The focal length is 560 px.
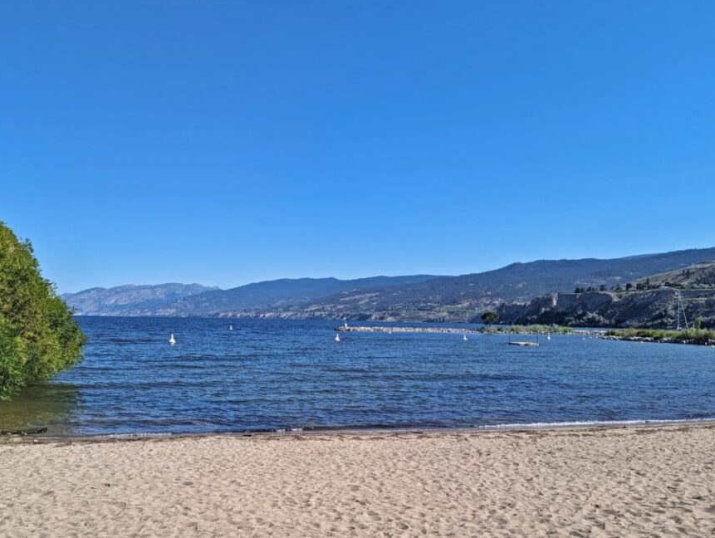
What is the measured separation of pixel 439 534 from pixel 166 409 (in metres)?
15.7

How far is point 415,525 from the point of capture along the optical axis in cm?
827

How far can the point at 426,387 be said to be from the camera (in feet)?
95.5

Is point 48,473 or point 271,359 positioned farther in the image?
point 271,359

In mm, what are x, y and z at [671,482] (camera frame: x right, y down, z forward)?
(5968, 4074, 10795)

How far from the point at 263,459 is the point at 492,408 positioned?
12.6 metres

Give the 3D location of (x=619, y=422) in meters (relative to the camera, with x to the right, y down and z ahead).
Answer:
(9.15, 5.37, 19.81)

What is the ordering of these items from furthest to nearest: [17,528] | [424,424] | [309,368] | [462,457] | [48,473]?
[309,368]
[424,424]
[462,457]
[48,473]
[17,528]

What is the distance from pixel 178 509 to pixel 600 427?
14.3 metres

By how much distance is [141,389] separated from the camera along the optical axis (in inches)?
1030

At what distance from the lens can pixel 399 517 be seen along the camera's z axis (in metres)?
8.61

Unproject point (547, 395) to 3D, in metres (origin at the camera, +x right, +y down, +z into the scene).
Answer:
(9.00, 6.02, 26.73)

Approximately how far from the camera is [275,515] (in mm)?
8677

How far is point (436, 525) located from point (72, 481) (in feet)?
22.7

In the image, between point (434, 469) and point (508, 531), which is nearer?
point (508, 531)

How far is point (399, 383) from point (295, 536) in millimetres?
23376

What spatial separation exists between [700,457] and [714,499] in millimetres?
4117

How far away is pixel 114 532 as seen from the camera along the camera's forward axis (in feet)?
25.4

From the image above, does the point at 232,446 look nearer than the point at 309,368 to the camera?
Yes

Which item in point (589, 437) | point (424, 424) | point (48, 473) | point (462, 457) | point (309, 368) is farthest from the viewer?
point (309, 368)

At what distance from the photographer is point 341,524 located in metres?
8.28

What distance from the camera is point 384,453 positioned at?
13.7 metres

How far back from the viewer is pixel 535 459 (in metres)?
13.0
